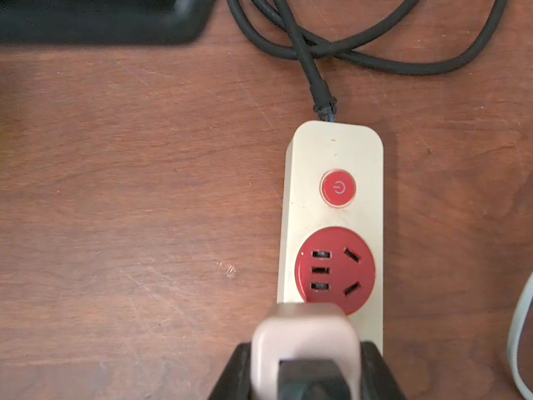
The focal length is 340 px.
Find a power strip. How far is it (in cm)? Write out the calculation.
Position in the image: (332, 206)
Edges: (281, 235), (382, 235)
Apparent size = 382 − 281 = 101 px
Actual size ≈ 4.7 cm
Distance from the camera = focal length × actual size ÷ apparent size = 340 × 4.7 ÷ 101 = 15.8 cm
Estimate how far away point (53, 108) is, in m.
0.190
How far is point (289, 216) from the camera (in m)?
0.155
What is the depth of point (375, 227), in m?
0.157
